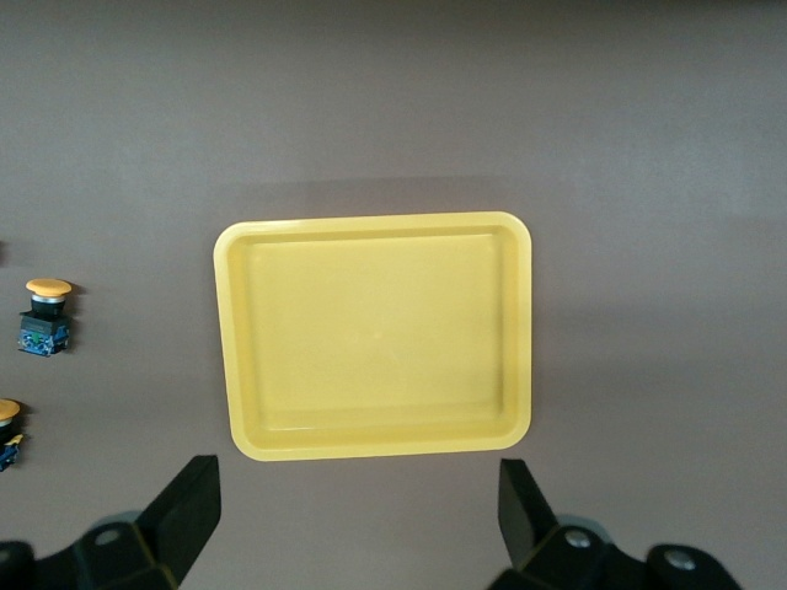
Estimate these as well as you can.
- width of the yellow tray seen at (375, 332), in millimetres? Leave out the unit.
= 330
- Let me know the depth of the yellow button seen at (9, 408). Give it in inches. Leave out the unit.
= 20.7
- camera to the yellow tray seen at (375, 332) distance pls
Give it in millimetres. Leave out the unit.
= 538
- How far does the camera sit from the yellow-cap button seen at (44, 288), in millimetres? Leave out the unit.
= 497
